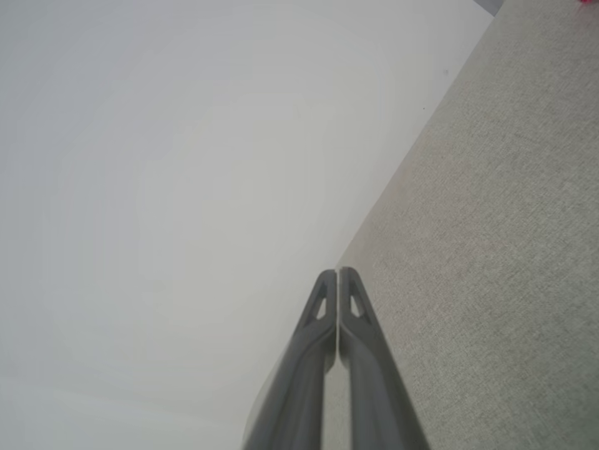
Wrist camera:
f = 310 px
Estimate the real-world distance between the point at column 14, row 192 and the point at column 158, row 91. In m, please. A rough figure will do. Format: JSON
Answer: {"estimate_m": 0.29}
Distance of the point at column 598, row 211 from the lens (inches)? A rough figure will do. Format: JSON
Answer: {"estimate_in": 5}
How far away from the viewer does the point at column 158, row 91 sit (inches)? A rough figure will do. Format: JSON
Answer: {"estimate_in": 19}
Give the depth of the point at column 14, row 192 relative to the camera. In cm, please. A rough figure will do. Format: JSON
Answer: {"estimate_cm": 53}
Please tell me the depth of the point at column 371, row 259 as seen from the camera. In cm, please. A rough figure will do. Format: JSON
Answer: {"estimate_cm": 34}
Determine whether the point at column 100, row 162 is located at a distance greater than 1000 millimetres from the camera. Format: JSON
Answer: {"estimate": false}
